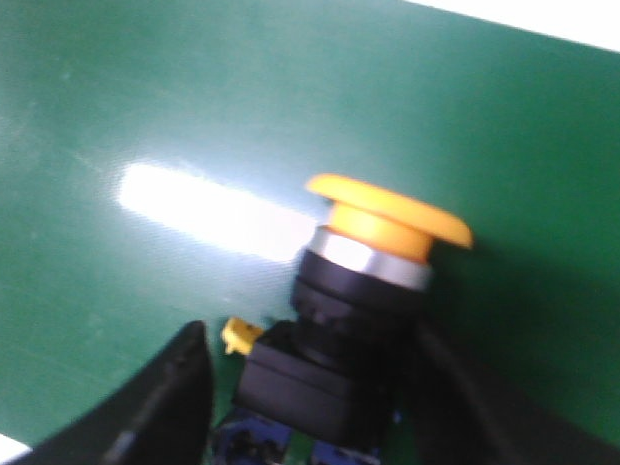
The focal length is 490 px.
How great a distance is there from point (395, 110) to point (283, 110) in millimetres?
31

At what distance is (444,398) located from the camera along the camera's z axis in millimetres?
87

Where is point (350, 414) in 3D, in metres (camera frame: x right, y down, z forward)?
(0.008, 0.035, 0.097)

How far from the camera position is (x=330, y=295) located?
0.099 meters

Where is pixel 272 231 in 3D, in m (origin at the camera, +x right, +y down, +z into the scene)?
(-0.010, 0.000, 0.136)

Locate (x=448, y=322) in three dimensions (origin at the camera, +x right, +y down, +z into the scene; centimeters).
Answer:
(3.6, 2.3, 12.9)

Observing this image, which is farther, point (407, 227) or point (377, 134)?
point (377, 134)

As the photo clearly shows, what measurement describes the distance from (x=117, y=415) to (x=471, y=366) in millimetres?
59

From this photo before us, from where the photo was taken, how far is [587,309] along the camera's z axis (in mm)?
126

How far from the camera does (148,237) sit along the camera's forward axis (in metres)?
0.139

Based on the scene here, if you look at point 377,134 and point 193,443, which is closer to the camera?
point 193,443

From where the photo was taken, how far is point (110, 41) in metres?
0.144

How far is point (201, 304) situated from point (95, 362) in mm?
34

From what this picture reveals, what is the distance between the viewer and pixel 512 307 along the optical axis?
0.128 meters

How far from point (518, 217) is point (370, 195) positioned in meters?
0.047

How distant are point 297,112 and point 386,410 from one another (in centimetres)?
8.0

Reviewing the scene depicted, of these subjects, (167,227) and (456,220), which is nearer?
(456,220)

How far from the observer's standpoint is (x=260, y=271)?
13.6cm

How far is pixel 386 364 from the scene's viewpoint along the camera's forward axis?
0.346 feet

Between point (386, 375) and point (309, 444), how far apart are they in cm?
2.1

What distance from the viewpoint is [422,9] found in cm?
13.5
